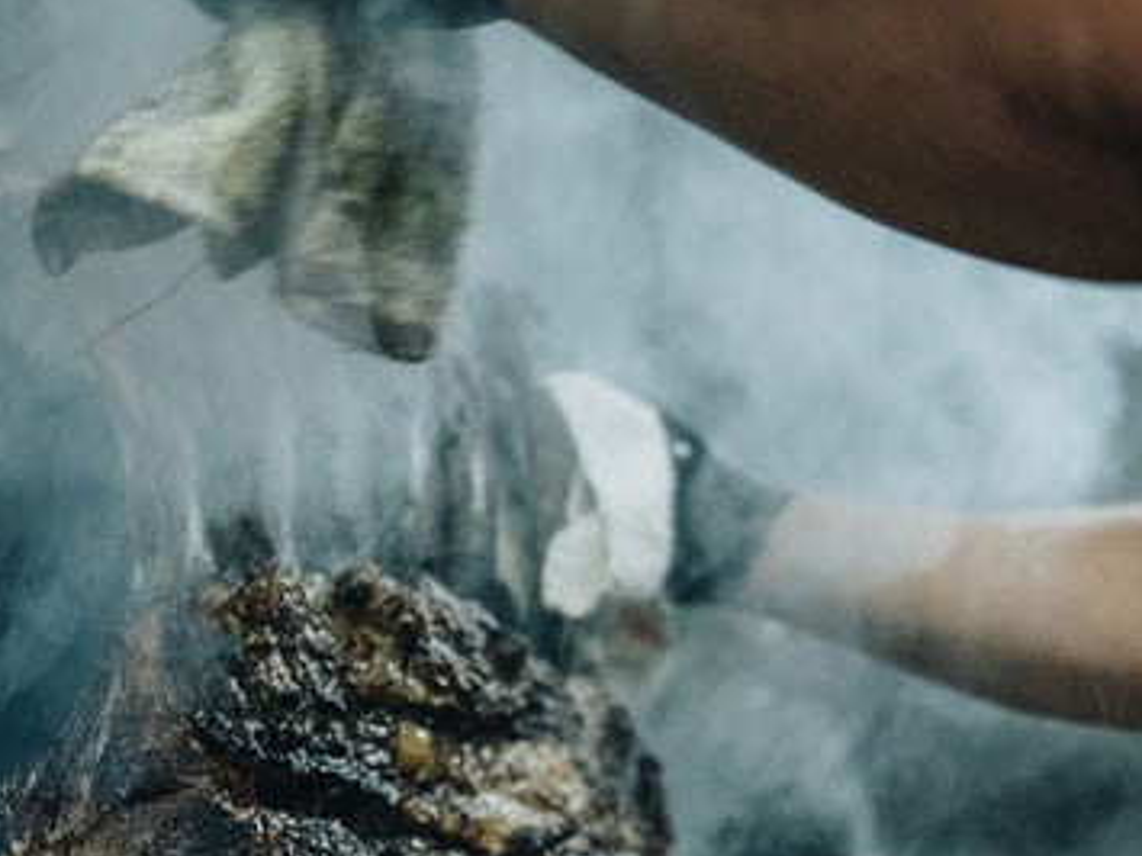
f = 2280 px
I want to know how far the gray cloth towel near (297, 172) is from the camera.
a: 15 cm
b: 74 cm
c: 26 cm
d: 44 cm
b
